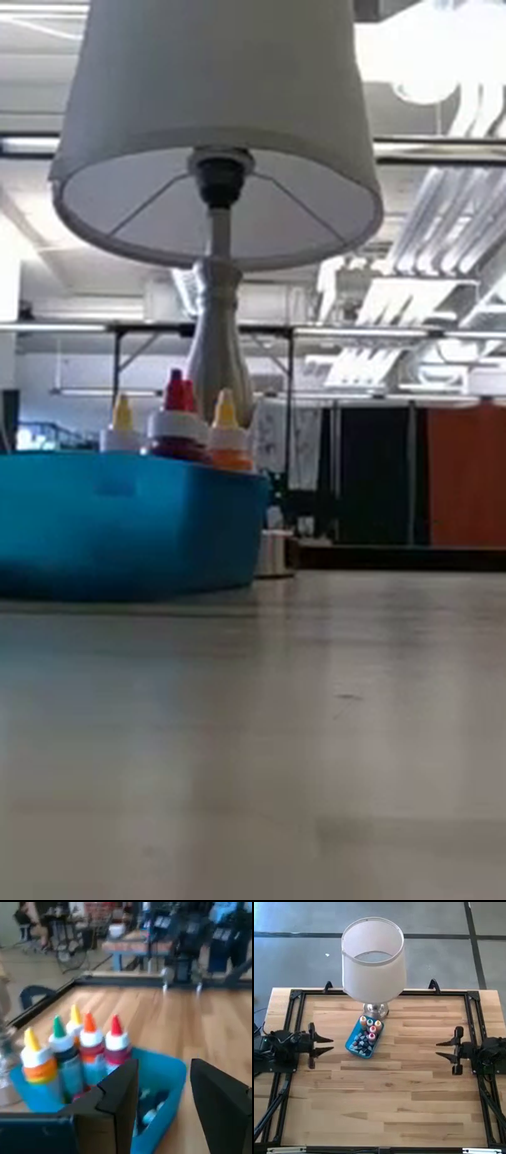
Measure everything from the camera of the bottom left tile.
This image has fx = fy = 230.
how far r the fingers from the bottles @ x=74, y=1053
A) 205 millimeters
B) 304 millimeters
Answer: A)
